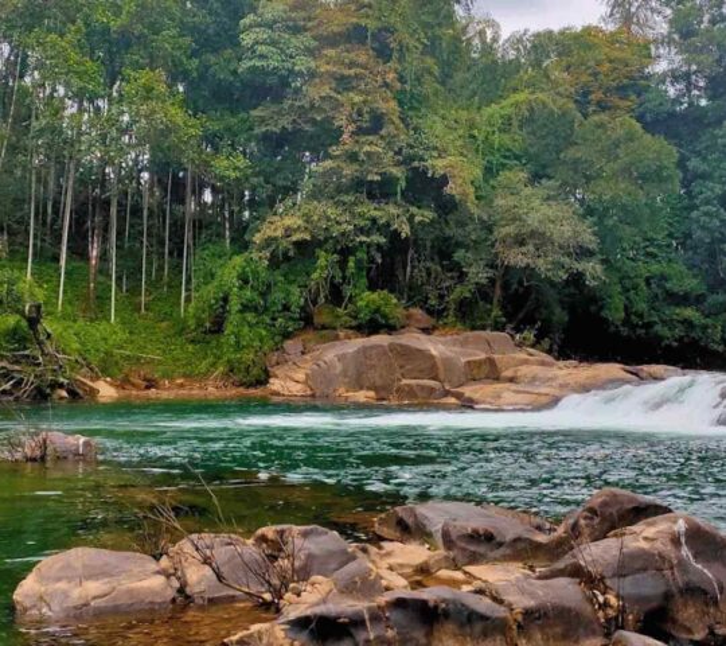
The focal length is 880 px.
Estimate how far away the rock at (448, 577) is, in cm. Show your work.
Edges: (425, 578), (472, 583)
Real size: about 37.3 cm
Apparent size = sqrt((472 - 425)^2 + (583 - 578)^2) = 47 px
Depth = focal length * real size / apparent size = 880 * 37.3 / 47 = 698.4 cm
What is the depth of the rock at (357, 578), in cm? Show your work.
Edges: (338, 592), (376, 569)
Real size: about 31.4 cm
Apparent size = sqrt((376 - 338)^2 + (592 - 569)^2) = 44 px
Depth = focal length * real size / apparent size = 880 * 31.4 / 44 = 628.0 cm
